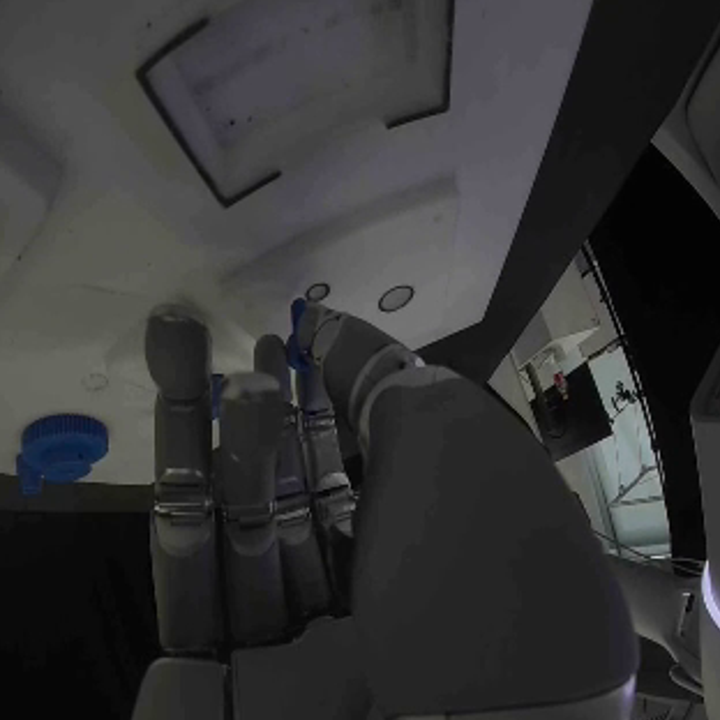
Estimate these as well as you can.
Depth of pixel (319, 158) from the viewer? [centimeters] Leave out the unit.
9.6
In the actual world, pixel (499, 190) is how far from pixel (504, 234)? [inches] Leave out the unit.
1.5
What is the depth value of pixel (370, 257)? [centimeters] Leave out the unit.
14.3
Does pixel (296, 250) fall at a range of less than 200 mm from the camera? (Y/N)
Y
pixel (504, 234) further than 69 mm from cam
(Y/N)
Y
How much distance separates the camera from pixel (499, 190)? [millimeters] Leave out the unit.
138
